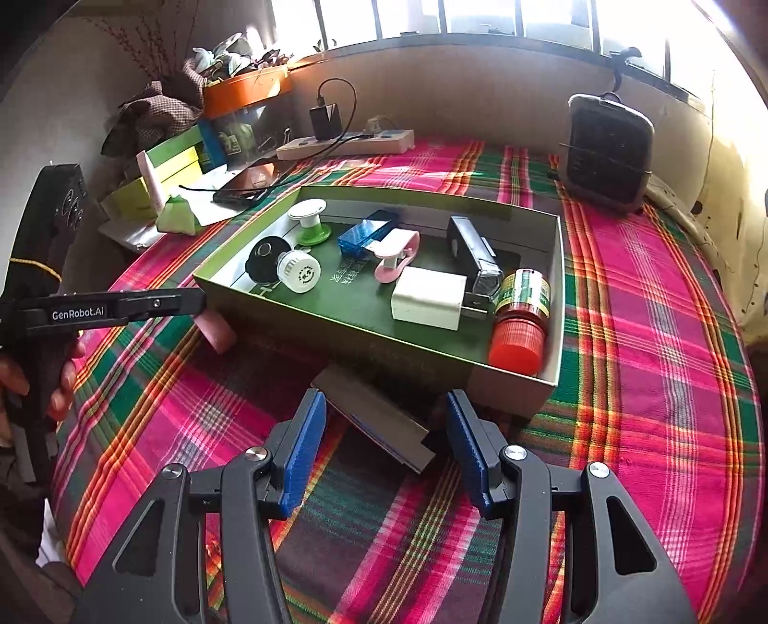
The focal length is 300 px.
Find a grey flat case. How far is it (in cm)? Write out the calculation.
Pixel: (374, 418)
Edge pixels: (362, 432), (388, 400)
Span in the image = √((388 − 362)² + (432 − 400)²) = 41 px
Actual span ≈ 2.0 cm
Depth = focal length × actual span / span in the image = 300 × 2.0 / 41 = 14.6 cm
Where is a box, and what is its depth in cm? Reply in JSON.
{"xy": [336, 331], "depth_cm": 14.6}
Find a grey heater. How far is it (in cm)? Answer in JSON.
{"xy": [607, 148], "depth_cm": 21.4}
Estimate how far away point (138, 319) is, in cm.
13.2
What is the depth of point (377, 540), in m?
0.104
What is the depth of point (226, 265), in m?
0.219
